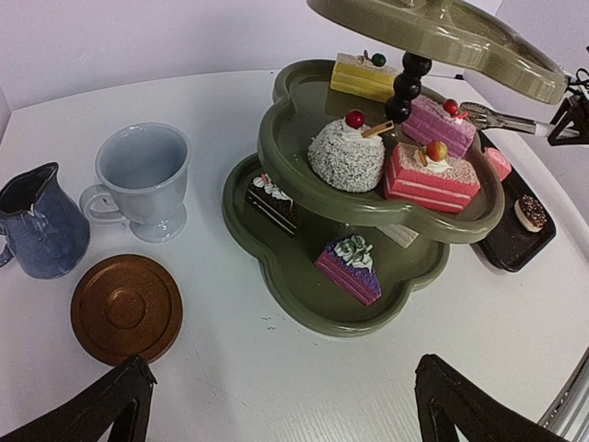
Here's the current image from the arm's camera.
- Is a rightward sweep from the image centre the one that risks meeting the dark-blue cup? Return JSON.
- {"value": "no"}
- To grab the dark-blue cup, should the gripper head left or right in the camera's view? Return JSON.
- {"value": "left"}
